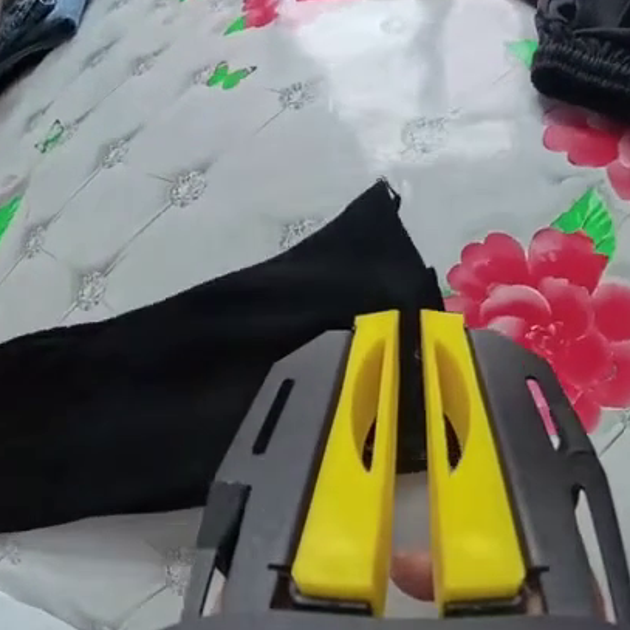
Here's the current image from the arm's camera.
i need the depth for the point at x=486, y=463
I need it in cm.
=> In camera coordinates, the point at x=486, y=463 has a depth of 7.1 cm.
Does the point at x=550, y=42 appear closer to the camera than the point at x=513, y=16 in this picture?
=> Yes
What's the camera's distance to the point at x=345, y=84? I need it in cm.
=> The point at x=345, y=84 lies at roughly 32.7 cm from the camera.
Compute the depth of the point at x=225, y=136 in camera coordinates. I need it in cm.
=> The point at x=225, y=136 sits 34.6 cm from the camera.
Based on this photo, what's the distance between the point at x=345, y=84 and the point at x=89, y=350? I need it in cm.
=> The vector from the point at x=345, y=84 to the point at x=89, y=350 has a length of 28.8 cm.
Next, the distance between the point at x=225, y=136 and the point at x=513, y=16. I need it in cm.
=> The point at x=513, y=16 lies at a distance from the point at x=225, y=136 of about 27.3 cm.
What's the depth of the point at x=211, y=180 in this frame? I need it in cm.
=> Seen from the camera, the point at x=211, y=180 lies at a depth of 33.4 cm.
